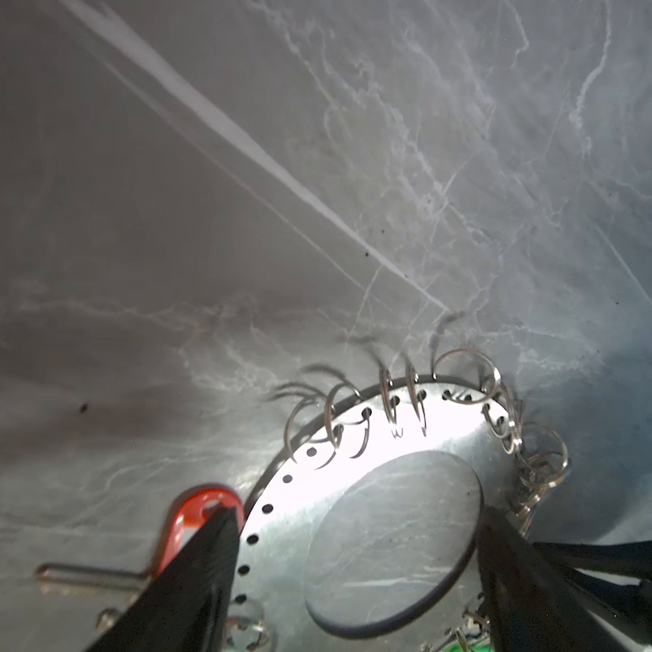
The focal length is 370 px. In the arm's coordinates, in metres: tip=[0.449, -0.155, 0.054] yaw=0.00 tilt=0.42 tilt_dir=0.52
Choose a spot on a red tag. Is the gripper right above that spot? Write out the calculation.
Red tag: at (199, 506)
Going straight down, the gripper lands at: (314, 445)
Error right in the image ≈ -0.039 m
Error up in the image ≈ -0.011 m
Image right, in the arm's axes = (cos(yaw), sin(yaw)) = (cos(0.00), sin(0.00)) = (1.000, 0.000)
Image up, in the arm's axes = (-sin(yaw), cos(yaw)) = (0.000, 1.000)
Move = error right * image right + error up * image up = -0.039 * (1.000, 0.000) + (-0.011) * (0.000, 1.000) = (-0.039, -0.011) m
Goal = tip + move = (0.449, -0.155) + (-0.039, -0.011) = (0.410, -0.166) m
Length of the move = sqrt((-0.039)^2 + (-0.011)^2) = 0.041 m
Lined up (within 0.02 m)? 0.041 >= 0.02, so no
